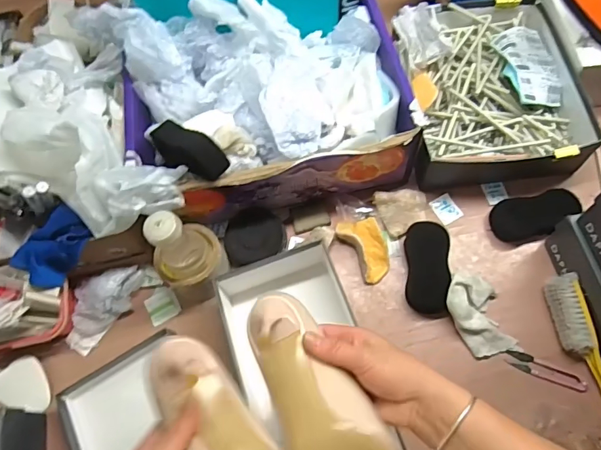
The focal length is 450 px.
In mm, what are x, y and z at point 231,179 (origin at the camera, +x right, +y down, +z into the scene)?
(-90, -60, 598)

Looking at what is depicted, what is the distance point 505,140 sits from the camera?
2.342 ft

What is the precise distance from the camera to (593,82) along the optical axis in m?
0.740

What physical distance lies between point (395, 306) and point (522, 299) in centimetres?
17.8

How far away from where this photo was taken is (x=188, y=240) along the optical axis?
1.968ft

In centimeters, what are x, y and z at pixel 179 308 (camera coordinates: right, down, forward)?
(-17.7, 12.1, 68.3)

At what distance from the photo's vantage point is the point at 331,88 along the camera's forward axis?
2.194 ft

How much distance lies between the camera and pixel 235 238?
2.241ft

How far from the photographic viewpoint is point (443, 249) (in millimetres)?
643

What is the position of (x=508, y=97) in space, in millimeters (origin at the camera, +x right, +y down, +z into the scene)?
(337, -207, 706)

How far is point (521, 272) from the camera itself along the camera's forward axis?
2.135 feet

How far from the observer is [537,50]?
2.367 ft

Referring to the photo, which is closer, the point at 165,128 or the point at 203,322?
the point at 165,128

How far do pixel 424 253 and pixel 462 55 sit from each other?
351 millimetres

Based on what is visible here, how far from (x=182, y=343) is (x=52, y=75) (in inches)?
19.58

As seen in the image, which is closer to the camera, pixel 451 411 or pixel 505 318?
pixel 451 411

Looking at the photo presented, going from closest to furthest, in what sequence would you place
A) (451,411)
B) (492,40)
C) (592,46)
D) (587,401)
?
(451,411) → (587,401) → (592,46) → (492,40)

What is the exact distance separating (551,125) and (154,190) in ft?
2.004

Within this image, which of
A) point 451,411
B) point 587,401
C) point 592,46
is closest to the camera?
point 451,411

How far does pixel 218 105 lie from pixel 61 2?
0.426 metres

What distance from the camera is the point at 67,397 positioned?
2.098ft

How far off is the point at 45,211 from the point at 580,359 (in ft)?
2.519

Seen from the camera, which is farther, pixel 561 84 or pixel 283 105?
pixel 561 84
